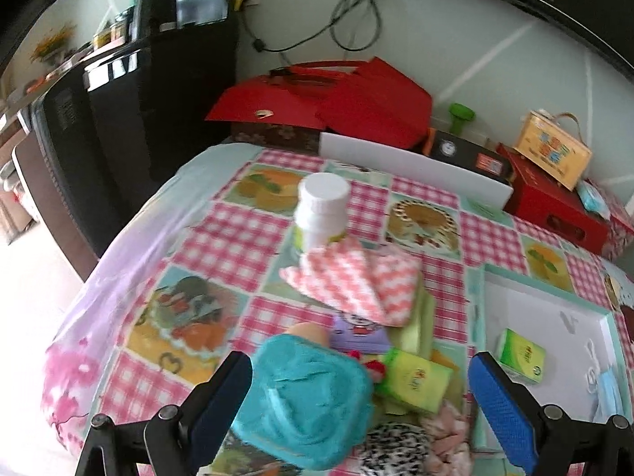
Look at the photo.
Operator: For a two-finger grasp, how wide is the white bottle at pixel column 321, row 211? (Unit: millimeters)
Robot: roughly 57 mm
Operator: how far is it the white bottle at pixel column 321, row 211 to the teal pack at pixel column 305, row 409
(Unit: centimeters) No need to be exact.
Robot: roughly 18 cm
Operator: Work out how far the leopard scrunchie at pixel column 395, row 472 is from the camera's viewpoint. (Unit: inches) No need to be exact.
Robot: roughly 7 in
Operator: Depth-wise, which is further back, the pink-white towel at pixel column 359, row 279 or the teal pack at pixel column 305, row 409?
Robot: the pink-white towel
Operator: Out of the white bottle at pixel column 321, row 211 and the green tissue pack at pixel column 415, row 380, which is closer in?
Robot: the green tissue pack
